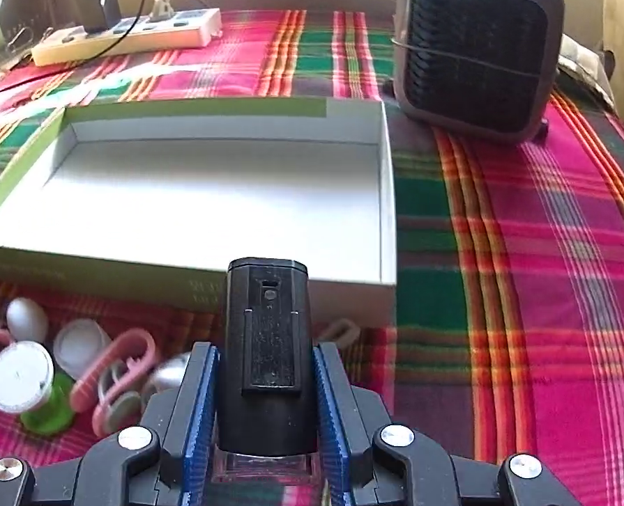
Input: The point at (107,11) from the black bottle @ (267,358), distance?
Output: approximately 51.3 cm
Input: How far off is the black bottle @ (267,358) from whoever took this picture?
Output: approximately 10.7 cm
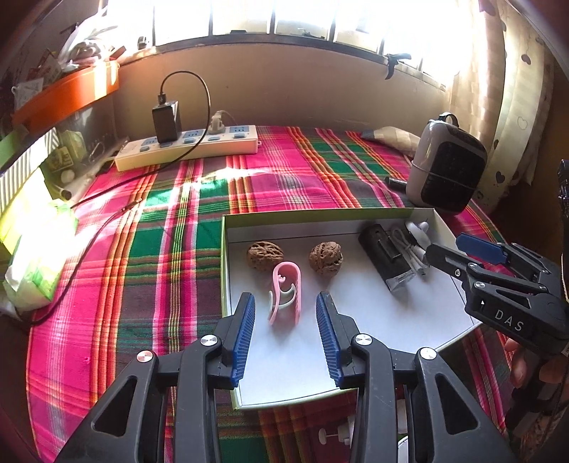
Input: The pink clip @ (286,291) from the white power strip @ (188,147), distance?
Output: approximately 27.5 cm
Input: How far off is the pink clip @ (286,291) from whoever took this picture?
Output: approximately 16.4 cm
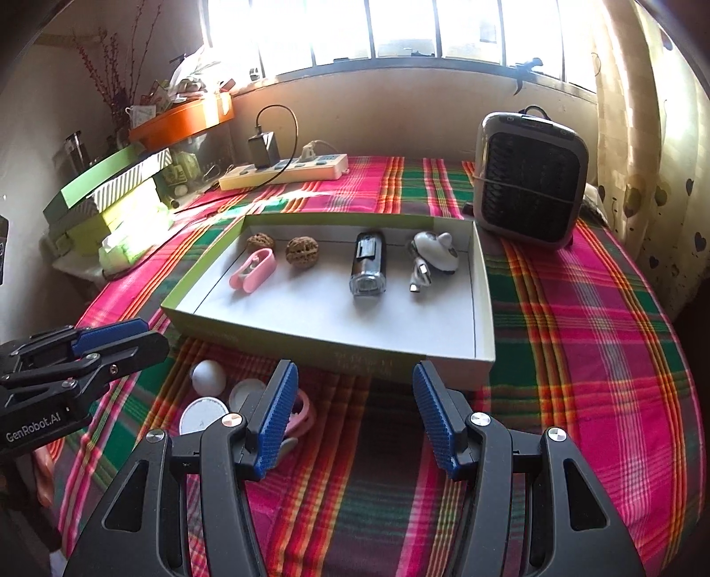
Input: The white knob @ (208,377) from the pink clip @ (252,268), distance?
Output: approximately 11.8 cm
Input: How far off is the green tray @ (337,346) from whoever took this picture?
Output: approximately 14.6 cm
